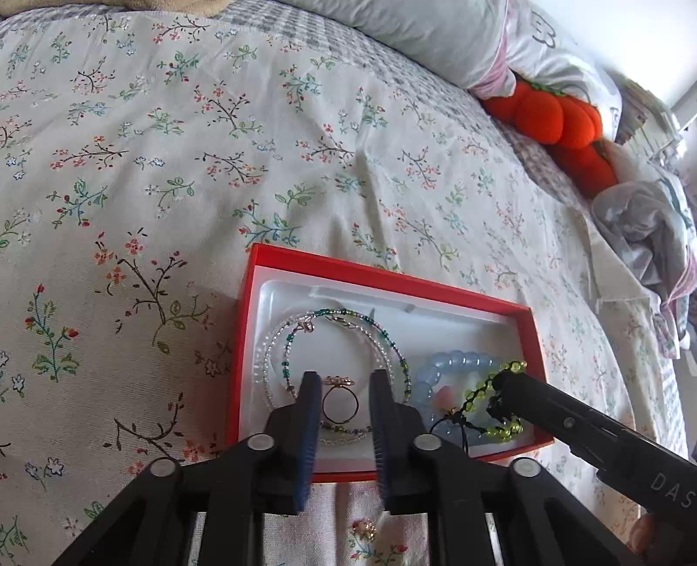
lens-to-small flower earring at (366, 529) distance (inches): 6
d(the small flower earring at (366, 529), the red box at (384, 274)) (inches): 6
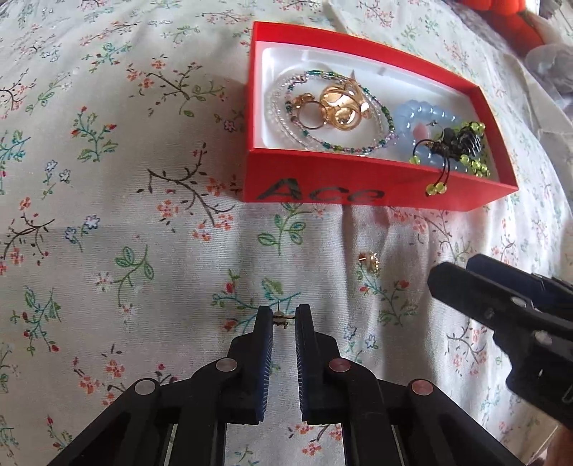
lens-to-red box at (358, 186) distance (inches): 5
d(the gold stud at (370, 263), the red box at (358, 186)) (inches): 2
